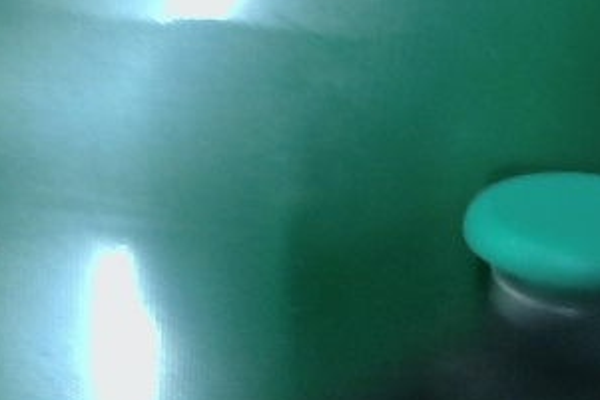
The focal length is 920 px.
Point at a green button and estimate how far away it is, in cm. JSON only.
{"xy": [559, 229], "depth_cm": 16.4}
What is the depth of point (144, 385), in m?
0.183
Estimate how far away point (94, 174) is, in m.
0.172
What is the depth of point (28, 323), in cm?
18.0
